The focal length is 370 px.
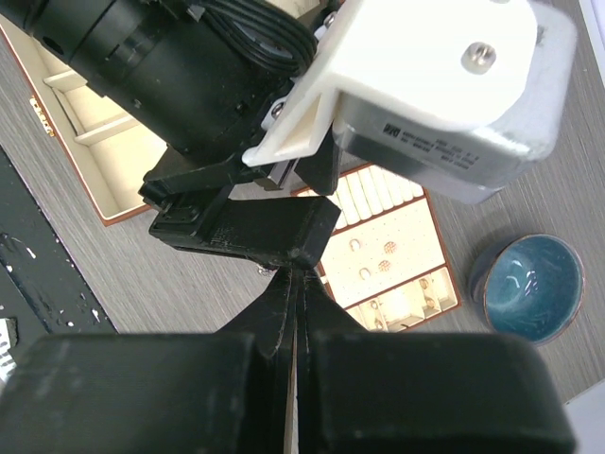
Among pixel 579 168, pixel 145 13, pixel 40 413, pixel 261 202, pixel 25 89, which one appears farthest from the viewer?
pixel 579 168

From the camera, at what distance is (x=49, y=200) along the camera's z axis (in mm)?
394

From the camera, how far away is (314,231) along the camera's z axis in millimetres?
113

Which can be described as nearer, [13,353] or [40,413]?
[40,413]

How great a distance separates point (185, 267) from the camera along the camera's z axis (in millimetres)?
428

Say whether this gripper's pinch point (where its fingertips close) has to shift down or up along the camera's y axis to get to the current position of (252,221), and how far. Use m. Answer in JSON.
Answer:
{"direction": "up", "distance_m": 0.020}

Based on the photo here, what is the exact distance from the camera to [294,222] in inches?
4.53

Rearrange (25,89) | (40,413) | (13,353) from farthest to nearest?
1. (13,353)
2. (25,89)
3. (40,413)

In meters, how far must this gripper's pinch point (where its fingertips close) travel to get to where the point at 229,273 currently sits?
0.303

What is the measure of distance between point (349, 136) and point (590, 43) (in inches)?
22.73

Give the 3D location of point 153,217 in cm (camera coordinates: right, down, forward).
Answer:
(-16.9, -1.1, 41.5)

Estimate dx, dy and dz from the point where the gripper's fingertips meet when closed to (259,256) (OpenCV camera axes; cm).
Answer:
(-1.2, -0.8, -2.6)

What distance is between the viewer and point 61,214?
15.66 inches

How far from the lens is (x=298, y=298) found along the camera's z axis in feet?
0.340

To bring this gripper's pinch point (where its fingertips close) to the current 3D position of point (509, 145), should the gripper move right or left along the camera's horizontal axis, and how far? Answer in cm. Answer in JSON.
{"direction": "right", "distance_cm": 4.7}

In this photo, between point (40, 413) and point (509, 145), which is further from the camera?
point (509, 145)

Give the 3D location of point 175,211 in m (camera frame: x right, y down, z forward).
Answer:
(-0.057, -0.007, 0.164)

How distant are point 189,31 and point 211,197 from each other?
0.197 feet

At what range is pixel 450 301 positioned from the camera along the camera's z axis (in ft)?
1.574

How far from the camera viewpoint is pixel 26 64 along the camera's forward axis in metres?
0.328

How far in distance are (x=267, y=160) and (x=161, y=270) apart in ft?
1.164

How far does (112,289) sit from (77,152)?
0.157m

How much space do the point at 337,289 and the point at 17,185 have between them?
1.198 ft

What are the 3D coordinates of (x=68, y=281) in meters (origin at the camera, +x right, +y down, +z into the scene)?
(-0.261, 0.061, 0.406)

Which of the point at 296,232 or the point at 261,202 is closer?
the point at 296,232

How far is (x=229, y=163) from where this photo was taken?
112 millimetres

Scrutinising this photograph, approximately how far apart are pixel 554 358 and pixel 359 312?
0.322 metres
